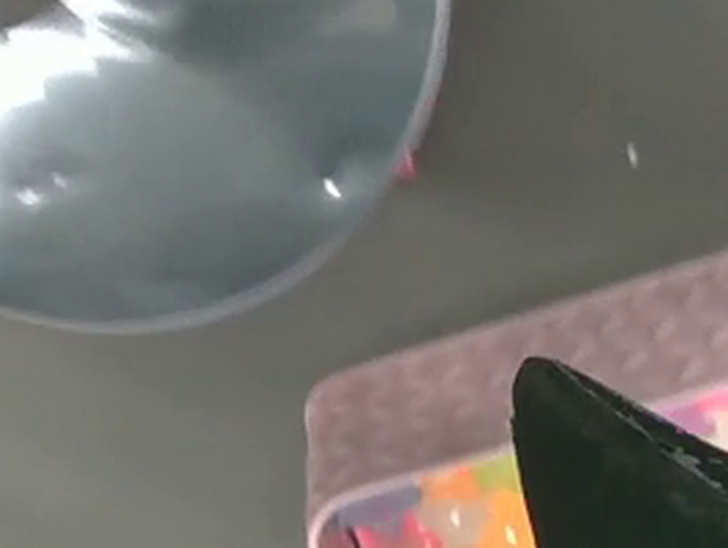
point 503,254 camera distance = 24.8 centimetres
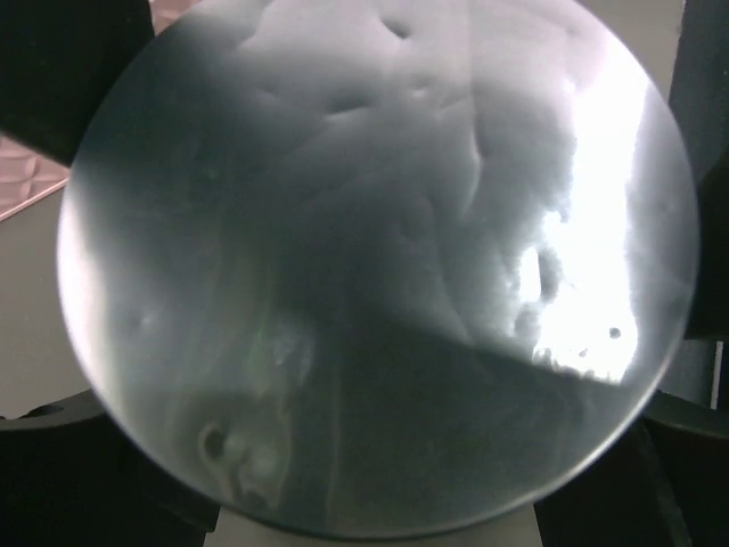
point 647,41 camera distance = 18.9 centimetres
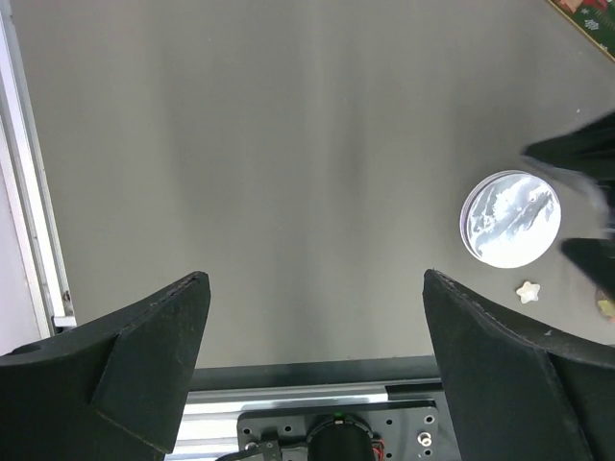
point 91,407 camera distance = 7.3 centimetres
